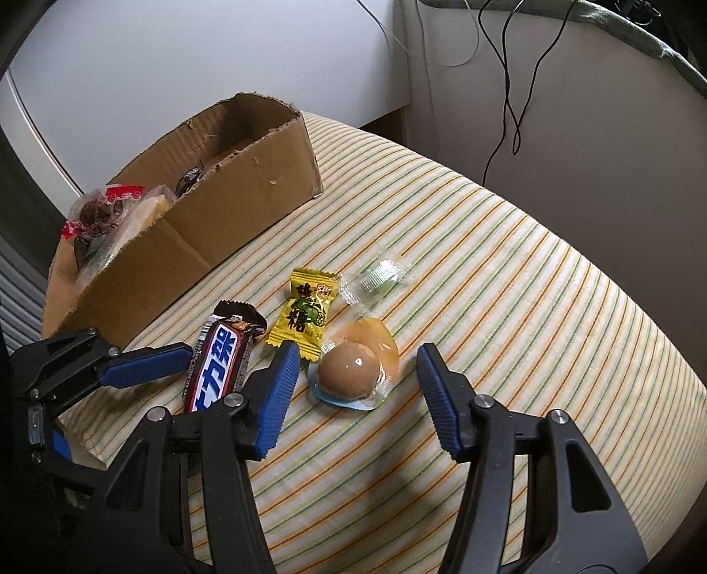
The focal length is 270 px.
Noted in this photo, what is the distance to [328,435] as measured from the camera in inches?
4.35

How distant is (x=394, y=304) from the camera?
13.9 centimetres

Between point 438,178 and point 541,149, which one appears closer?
point 438,178

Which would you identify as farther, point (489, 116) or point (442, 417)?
point (489, 116)

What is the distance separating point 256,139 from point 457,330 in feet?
0.882

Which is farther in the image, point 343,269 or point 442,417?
point 343,269

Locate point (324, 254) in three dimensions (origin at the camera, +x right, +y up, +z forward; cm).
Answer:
(-1.9, 1.4, 16.3)

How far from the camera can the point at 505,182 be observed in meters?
0.461

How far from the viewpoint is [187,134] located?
222 millimetres

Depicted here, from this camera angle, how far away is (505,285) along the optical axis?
0.133 m

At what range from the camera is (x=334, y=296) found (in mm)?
143

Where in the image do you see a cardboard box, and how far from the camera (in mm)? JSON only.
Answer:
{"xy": [247, 194], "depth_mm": 151}

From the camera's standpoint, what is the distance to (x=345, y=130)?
0.785ft

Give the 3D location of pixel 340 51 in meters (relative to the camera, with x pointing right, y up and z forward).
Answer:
(-0.026, 0.389, 0.346)

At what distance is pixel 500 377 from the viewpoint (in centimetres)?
11.0

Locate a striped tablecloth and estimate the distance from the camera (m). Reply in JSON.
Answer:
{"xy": [507, 273], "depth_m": 0.137}

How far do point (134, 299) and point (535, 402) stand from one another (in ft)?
0.777

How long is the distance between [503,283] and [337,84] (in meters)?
0.447

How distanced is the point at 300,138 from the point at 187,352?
0.470 feet
